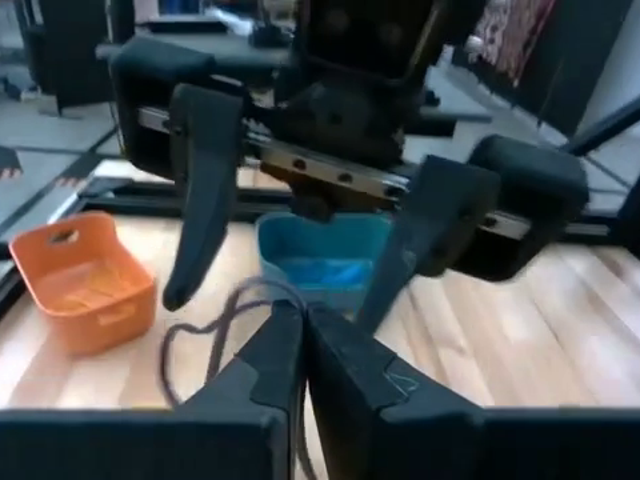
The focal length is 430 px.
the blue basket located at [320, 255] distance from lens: 50.2 cm.
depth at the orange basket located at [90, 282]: 45.9 cm.
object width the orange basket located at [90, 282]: 10.4 cm.
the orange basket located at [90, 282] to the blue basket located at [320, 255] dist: 25.6 cm.
